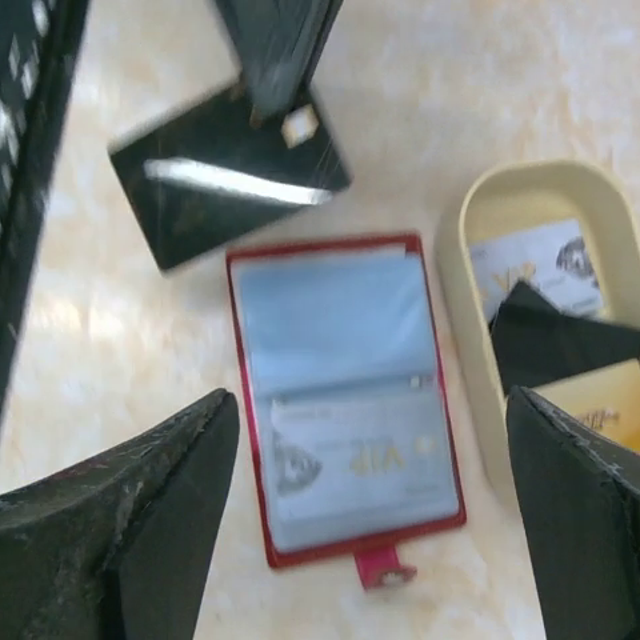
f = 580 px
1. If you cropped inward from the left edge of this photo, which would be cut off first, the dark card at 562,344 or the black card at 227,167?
The black card.
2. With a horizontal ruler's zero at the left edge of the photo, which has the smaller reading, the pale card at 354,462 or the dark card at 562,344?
The pale card.
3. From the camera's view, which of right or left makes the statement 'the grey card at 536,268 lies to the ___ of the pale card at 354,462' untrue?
Left.
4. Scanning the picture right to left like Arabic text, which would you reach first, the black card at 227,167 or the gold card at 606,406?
The gold card.
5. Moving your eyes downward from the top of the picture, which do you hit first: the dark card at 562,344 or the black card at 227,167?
The black card.
